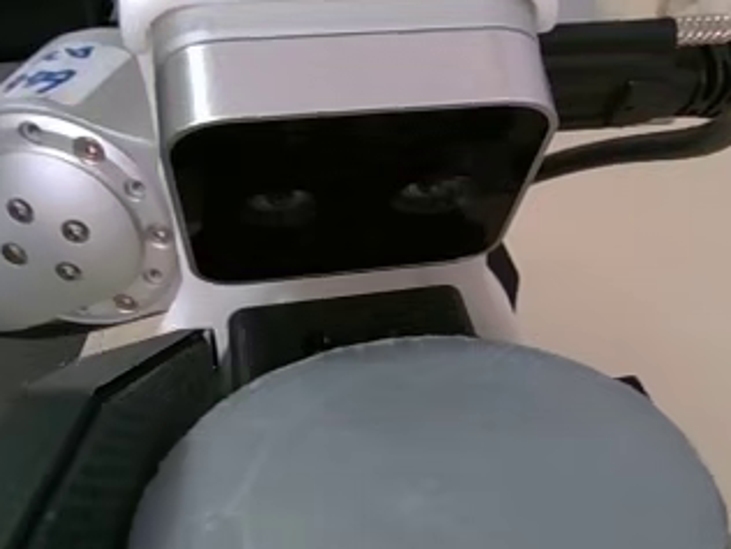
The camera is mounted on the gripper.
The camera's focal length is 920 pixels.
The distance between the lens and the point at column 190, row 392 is 93 mm.
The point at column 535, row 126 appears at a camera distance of 95 mm.
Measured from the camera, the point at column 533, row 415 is 78 mm away.
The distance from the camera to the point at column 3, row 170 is 198 mm.
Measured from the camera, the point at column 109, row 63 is 201 mm away.
